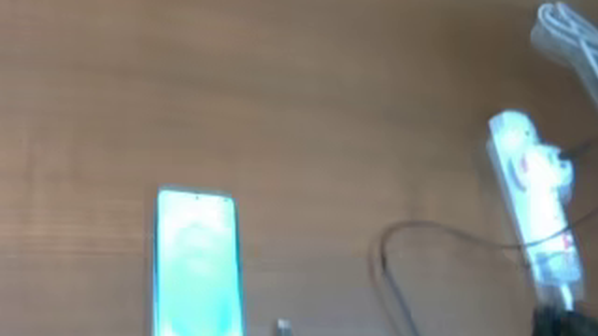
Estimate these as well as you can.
Prompt: What's the distance between point 34,299 and point 236,64? Answer in centimetres.
Response: 28.7 centimetres

Prompt: Estimate how far from the lens point 313,303 is. Answer in centimetres.
Response: 52.7 centimetres

Prompt: Does point 376,68 lie farther from the camera than point 34,299?
Response: yes

Prompt: Point 236,64 — depth? Answer in centimetres.
Response: 58.8 centimetres

Prompt: What is the distance between the camera and point 286,55? Answer in centimetres.
Response: 62.8 centimetres

Prompt: Which lies at the greater depth: point 559,36 or point 228,325?
Response: point 559,36

